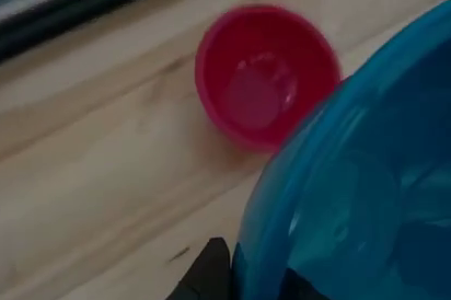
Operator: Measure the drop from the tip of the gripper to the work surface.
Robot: 18.3cm
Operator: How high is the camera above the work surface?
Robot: 29.0cm
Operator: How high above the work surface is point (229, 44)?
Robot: 3.7cm
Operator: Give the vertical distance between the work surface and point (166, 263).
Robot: 0.0cm
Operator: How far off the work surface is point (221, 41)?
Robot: 4.2cm
